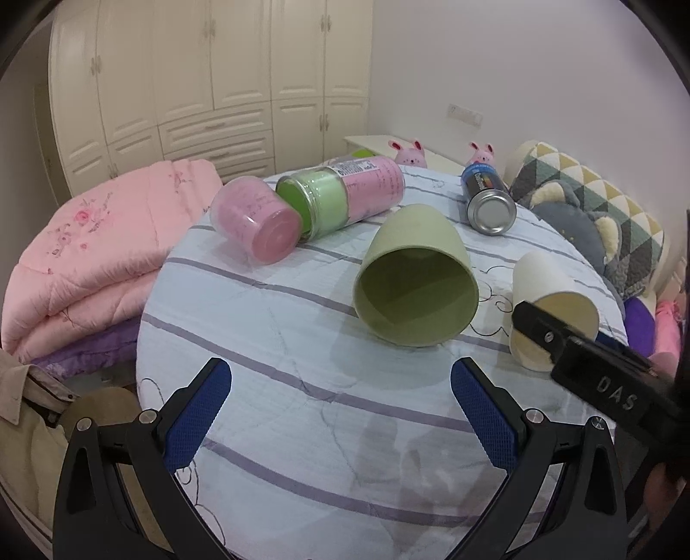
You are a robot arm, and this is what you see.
Q: Need the closer of the spot at (223, 301) and the spot at (430, 121) to the camera.
A: spot at (223, 301)
Q: Need the closer of the spot at (374, 199) and the spot at (250, 85) to the camera.
A: spot at (374, 199)
Q: Need the closer of the spot at (506, 144) and the spot at (342, 206) to the camera.
A: spot at (342, 206)
Q: Can you tell how far the spot at (308, 314) is from the camera, in metres? Number only.
A: 0.191
